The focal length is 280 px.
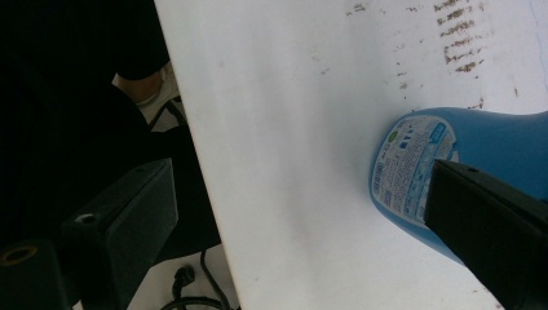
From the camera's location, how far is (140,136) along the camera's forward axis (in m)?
0.455

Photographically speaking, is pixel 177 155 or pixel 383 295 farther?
pixel 177 155

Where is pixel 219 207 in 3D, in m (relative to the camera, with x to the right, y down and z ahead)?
(-0.048, 0.047, 0.250)

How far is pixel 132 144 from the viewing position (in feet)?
1.421

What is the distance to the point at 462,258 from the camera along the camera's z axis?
0.082m

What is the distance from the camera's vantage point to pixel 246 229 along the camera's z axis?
0.251 meters

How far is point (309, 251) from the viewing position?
251 millimetres

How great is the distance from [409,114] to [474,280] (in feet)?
0.541

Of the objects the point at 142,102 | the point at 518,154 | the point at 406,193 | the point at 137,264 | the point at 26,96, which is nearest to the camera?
the point at 137,264

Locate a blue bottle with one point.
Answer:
(467, 160)

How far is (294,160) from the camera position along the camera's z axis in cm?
24.4

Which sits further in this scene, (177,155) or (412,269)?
(177,155)

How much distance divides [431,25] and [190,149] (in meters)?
0.340

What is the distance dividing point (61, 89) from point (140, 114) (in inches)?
6.10

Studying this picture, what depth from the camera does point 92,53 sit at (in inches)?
14.90

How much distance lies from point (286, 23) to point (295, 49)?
22 mm

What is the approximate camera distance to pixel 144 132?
50.1 centimetres

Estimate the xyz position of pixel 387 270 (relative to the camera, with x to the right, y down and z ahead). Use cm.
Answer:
(10.2, 10.5, 25.1)
